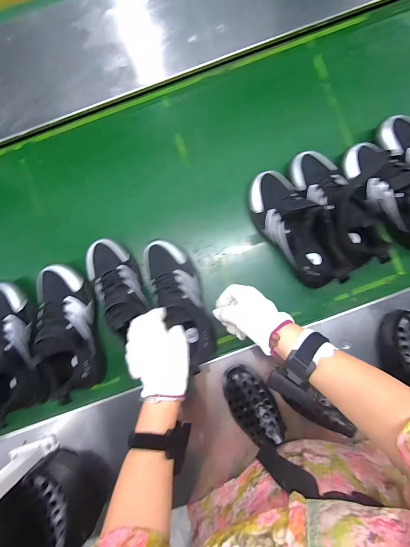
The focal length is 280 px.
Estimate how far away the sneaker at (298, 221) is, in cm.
49.8
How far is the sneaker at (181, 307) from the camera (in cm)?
51.5
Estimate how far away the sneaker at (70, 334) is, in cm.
52.1
